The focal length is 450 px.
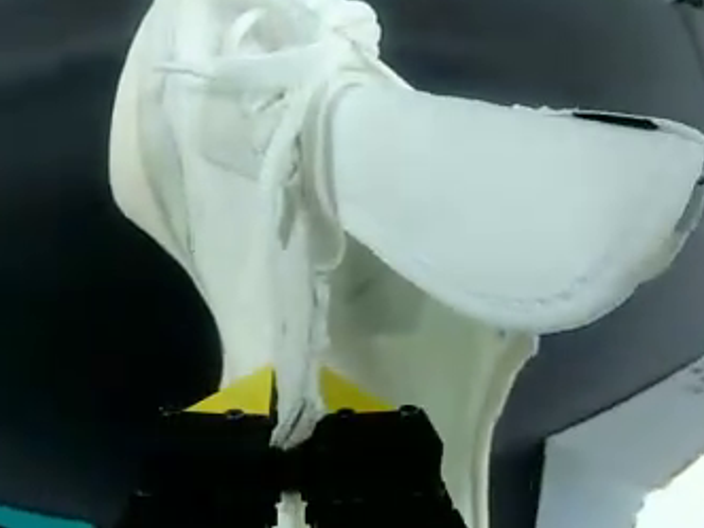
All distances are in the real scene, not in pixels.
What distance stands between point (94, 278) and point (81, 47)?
13.5 cm

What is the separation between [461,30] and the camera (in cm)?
26.0

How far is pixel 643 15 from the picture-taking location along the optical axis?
31.4cm

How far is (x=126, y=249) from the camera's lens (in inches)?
8.39

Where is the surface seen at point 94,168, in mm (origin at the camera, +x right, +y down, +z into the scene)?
(-138, -48, 207)

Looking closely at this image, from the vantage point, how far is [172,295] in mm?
220

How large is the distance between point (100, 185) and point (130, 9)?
10.9 centimetres

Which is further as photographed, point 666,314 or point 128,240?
point 666,314

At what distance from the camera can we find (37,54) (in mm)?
194

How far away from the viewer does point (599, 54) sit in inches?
11.54

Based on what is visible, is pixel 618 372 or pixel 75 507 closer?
pixel 75 507

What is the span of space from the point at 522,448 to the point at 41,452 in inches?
11.94

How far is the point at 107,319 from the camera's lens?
0.694 ft

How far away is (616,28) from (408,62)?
220 mm

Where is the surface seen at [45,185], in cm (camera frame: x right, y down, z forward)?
(-16.6, -3.8, 20.0)

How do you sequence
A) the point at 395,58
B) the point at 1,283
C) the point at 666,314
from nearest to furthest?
the point at 1,283 < the point at 395,58 < the point at 666,314

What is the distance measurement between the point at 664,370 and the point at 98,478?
0.427 m

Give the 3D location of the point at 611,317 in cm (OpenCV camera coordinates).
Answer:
(19.4, 4.6, 29.3)

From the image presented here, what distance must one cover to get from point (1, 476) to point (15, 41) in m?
0.276

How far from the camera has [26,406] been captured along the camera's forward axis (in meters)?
0.199

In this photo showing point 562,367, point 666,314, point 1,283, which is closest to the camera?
point 1,283

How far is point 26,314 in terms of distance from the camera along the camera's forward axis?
7.84 inches

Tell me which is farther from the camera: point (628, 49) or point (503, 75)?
point (628, 49)
